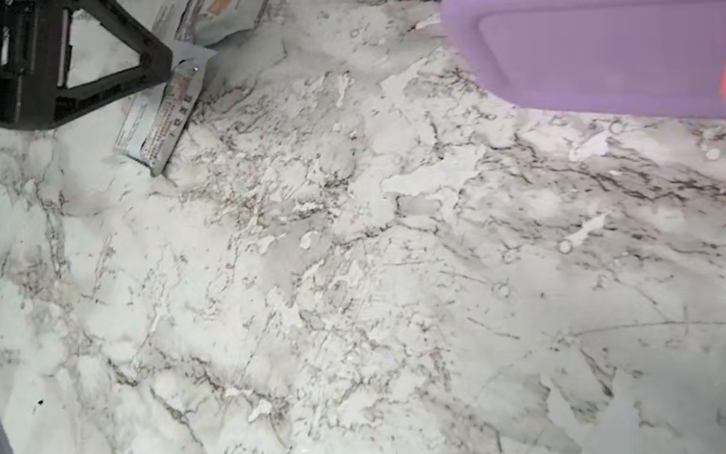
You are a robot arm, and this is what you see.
Q: Can you tell how far the spot at (621, 443) is from the camera?
[A] 30.4 centimeters [B] 11.1 centimeters [C] 18.4 centimeters [D] 50.3 centimeters
A: [C]
Q: Can you tell how far the spot at (109, 408) is from the camera?
[A] 30.7 centimeters [B] 10.3 centimeters [C] 14.8 centimeters [D] 21.3 centimeters
A: [A]
Q: Can you tell how far the spot at (613, 185) is from the camera?
[A] 7.1 centimeters [B] 21.5 centimeters [C] 10.3 centimeters [D] 14.9 centimeters
A: [B]
Q: Can you tell how far the spot at (154, 429) is from the camera?
[A] 60.0 centimeters [B] 41.4 centimeters [C] 28.5 centimeters [D] 87.1 centimeters
A: [C]
